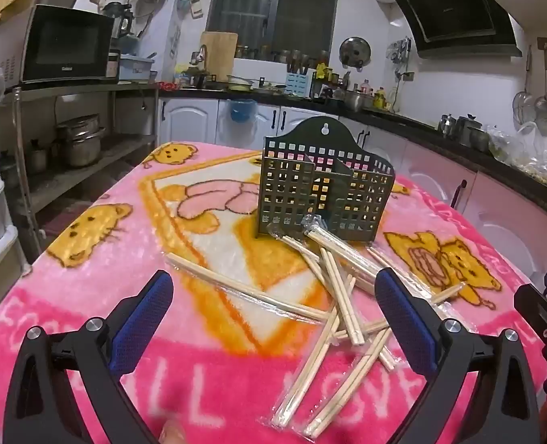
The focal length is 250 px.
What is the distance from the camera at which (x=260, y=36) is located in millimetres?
1786

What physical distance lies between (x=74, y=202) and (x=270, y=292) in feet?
3.167

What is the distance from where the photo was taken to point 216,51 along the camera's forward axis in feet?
5.546

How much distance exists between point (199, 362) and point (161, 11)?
7.219ft

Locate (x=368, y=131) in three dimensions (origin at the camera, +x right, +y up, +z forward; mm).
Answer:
(500, 469, 1166)

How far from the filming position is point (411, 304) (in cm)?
7.9

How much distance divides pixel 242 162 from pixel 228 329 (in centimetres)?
49.5

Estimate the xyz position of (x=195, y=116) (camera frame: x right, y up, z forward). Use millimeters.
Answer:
(-524, 701, 1488)

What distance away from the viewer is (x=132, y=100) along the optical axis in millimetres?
1349

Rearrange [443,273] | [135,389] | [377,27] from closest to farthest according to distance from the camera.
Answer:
[135,389] → [443,273] → [377,27]

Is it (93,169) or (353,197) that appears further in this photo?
(93,169)

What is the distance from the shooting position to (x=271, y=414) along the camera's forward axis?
13.3 centimetres

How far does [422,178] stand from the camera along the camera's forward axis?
75.7 centimetres

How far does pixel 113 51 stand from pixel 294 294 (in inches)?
49.35

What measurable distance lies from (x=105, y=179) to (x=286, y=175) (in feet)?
3.889

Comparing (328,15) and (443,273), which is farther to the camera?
(328,15)

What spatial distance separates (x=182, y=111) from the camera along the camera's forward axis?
4.795ft

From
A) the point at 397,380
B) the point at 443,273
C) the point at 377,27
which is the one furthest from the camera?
the point at 377,27

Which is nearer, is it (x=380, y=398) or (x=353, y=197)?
(x=380, y=398)

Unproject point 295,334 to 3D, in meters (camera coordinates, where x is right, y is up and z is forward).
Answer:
(0.019, -0.099, 0.201)

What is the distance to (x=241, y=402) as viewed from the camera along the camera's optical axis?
5.46 inches

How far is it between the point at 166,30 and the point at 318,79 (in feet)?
4.374

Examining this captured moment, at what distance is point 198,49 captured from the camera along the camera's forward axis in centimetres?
169.1
